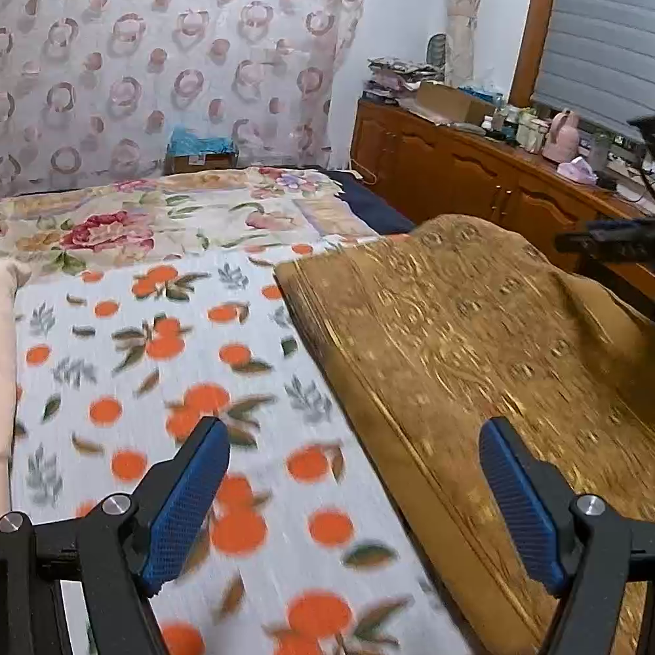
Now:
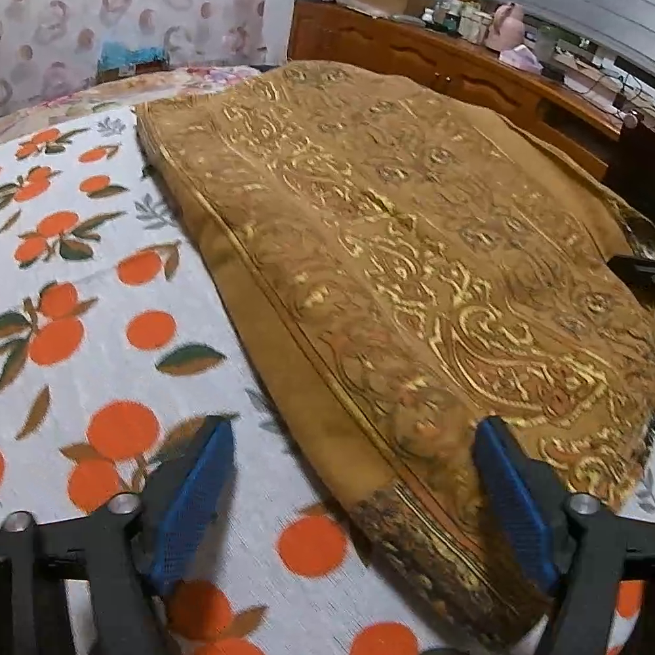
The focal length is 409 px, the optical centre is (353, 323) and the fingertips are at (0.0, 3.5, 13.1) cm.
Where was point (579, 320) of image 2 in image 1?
out of view
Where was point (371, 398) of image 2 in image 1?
[523, 587]
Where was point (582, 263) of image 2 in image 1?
out of view
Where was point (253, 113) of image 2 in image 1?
[399, 298]
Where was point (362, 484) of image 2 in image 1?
[512, 646]
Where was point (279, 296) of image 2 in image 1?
[457, 508]
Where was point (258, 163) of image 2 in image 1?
[413, 358]
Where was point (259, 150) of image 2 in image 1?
[411, 339]
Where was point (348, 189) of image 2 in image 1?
[489, 389]
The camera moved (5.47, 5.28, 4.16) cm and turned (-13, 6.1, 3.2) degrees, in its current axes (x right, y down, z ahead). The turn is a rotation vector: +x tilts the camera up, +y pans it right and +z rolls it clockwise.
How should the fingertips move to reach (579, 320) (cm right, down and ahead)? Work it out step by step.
Same point in image 1: out of view, so can't triangulate
Estimated depth ≈ 17.8 cm
Right of the camera ≈ 11.1 cm
Down from the camera ≈ -0.1 cm
Offset = (right, down, depth) - fingertips = (11.1, -0.1, 17.8) - (0.0, 3.5, 13.1) = (11.1, -3.6, 4.7) cm
If I closed now, would that point be between the fingertips? no
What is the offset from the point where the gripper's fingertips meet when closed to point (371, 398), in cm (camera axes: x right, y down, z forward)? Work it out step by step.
Same point in image 1: (523, 587)
Lens distortion: too large to triangulate
Estimated depth ≈ 12.1 cm
Right of the camera = (x - centre x) × depth / focal length = (371 - 353) × 12.1 / 409 = 0.5 cm
Down from the camera = (y - centre y) × depth / focal length = (398 - 323) × 12.1 / 409 = 2.2 cm
Offset = (right, down, depth) - fingertips = (0.5, 2.2, 12.1) - (0.0, 3.5, 13.1) = (0.5, -1.3, -1.0) cm
If I closed now, would that point be between the fingertips? maybe
